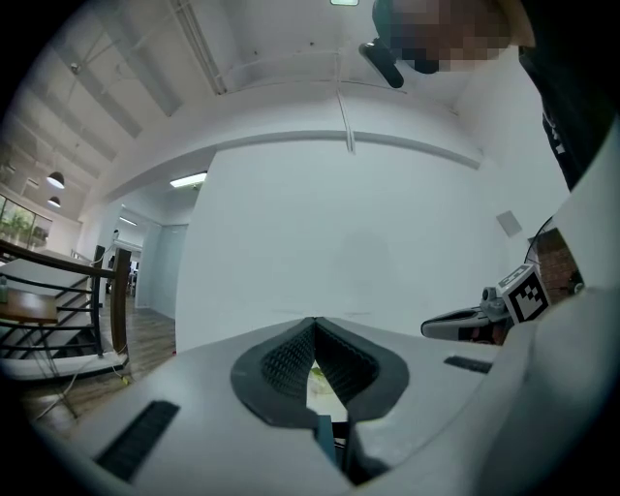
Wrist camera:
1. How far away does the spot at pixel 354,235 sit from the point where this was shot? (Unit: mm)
705 millimeters
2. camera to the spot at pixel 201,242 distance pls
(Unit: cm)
75.3 centimeters
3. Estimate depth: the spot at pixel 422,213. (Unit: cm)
71.4 centimeters
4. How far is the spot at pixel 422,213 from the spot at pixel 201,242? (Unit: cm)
131.3 centimeters
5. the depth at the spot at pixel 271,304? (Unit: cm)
64.5 centimeters
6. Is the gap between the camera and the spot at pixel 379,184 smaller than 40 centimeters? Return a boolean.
false
